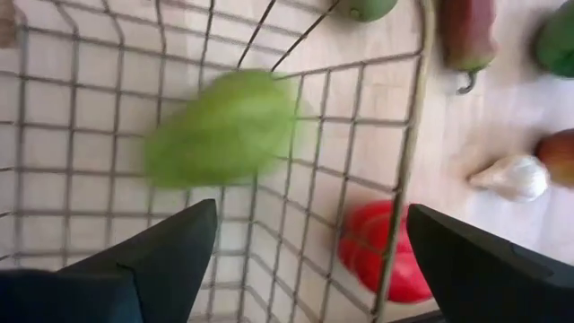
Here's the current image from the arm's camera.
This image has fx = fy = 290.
Query: What is the depth value of the light green fruit at (220, 126) in millimeters? Tell me briefly.
Result: Its depth is about 164 mm.
Query: Less than 170 mm from the camera: is that where the surface at (317, 252) is? (Y/N)
Result: N
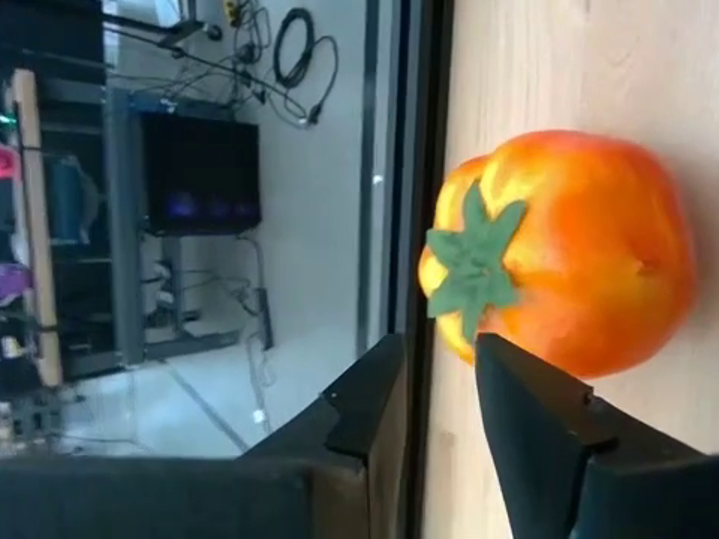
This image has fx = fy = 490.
Query: What is the depth value of the orange-red tomato-like fruit at (565, 246) in millimeters? Tell me briefly.
Result: Its depth is about 113 mm.
Query: Less than 300 mm from the camera: is that where the surface at (715, 416) is? (Y/N)
Result: Y
